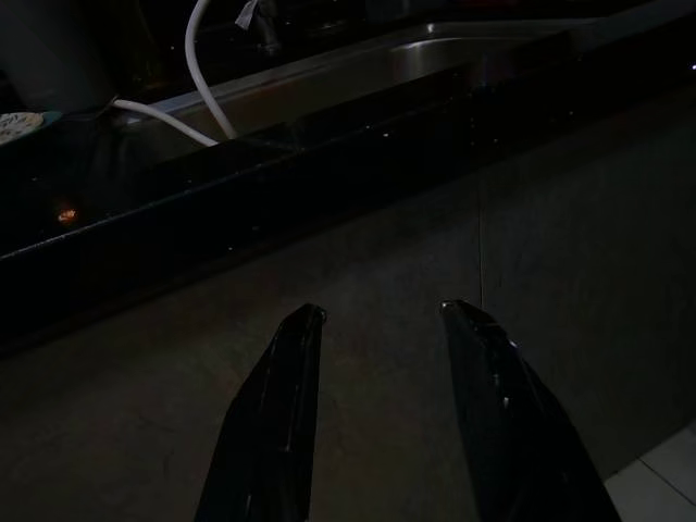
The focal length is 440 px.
how about the surface at x=607, y=278, is it farther than 100cm from the camera
Answer yes or no.
no
Give me the direct distance from the surface at x=593, y=187 to the surface at x=103, y=430. [cm]
42.8
Estimate how far from the lens the surface at x=593, y=187 is. [cm]
38.9
Please give distance of the surface at x=214, y=300 from the surface at x=607, y=278. [cm]
40.8
how far the surface at x=533, y=227 from the surface at x=187, y=417
[cm]
31.3
whats closer to the camera the surface at x=187, y=417 or the surface at x=410, y=414
surface at x=187, y=417
I'd like the distance from the camera to the surface at x=214, y=300. [cm]
27.5
